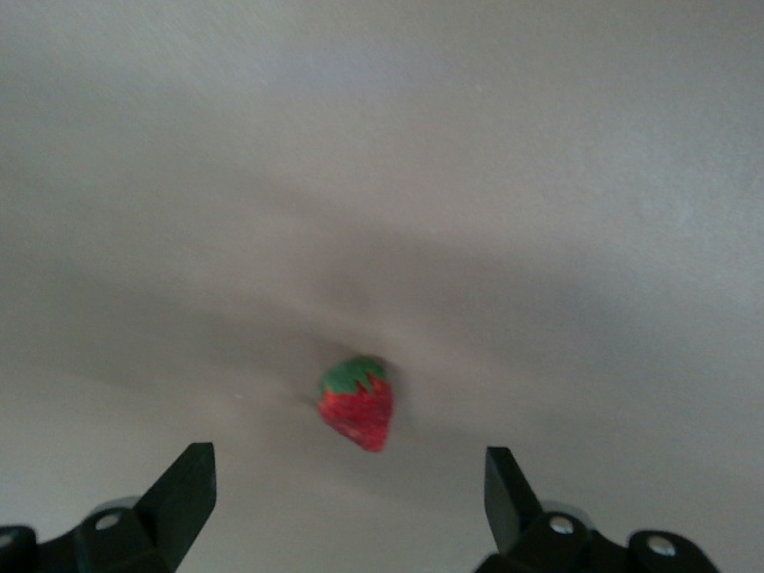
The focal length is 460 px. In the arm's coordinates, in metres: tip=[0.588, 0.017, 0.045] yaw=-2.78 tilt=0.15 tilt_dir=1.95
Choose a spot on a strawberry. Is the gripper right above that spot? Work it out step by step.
Strawberry: at (356, 393)
Going straight down, the gripper lands at: (357, 424)
Gap right in the picture ~ 0.001 m
Gap up in the picture ~ 0.013 m
Picture right, in the arm's axes = (cos(yaw), sin(yaw)) = (cos(-2.78), sin(-2.78)) = (-0.935, -0.354)
Picture up, in the arm's axes = (-sin(yaw), cos(yaw)) = (0.354, -0.935)
Move = gap right * picture right + gap up * picture up = 0.001 * (-0.935, -0.354) + 0.013 * (0.354, -0.935) = (0.004, -0.013) m
Target = tip + move = (0.588, 0.017) + (0.004, -0.013) = (0.592, 0.004) m
Distance to move = sqrt(0.004**2 + (-0.013)**2) = 0.014 m
Lined up (within 0.02 m)? 0.014 < 0.02, so yes
